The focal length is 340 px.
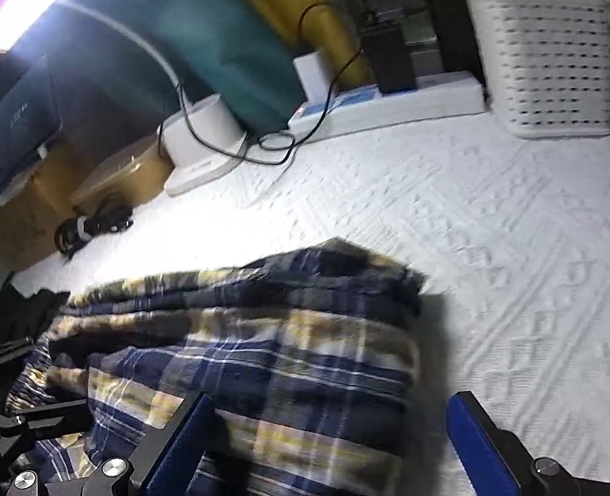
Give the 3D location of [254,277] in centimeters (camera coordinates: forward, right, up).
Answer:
(13.5, -2.0, -1.1)

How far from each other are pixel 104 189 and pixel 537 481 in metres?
0.47

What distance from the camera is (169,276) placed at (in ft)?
0.50

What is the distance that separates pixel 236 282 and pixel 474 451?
0.343ft

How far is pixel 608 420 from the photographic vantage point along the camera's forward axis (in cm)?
7.2

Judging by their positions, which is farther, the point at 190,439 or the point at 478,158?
the point at 478,158

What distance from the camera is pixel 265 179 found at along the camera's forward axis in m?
0.30

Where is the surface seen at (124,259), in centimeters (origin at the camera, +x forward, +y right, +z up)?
(30.2, -17.5, -0.5)

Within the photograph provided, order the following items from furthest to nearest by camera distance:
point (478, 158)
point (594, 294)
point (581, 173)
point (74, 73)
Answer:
1. point (74, 73)
2. point (478, 158)
3. point (581, 173)
4. point (594, 294)

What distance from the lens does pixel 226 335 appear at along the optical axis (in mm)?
128

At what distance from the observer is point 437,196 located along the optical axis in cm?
19.3

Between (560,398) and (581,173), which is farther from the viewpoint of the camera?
(581,173)

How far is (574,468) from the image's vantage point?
6.8 cm

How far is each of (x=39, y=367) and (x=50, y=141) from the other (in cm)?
35.8

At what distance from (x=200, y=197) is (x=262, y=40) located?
0.17 meters

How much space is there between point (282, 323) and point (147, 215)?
0.976 feet

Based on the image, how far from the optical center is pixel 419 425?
10.5cm

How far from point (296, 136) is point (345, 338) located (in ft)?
0.84

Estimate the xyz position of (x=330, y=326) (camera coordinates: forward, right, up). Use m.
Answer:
(0.117, 0.009, -0.027)

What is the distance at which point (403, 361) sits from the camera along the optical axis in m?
0.11

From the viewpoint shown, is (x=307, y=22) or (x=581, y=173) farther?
(x=307, y=22)

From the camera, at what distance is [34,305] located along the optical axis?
0.29 m

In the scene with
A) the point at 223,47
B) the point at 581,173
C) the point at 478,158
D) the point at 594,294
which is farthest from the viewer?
the point at 223,47
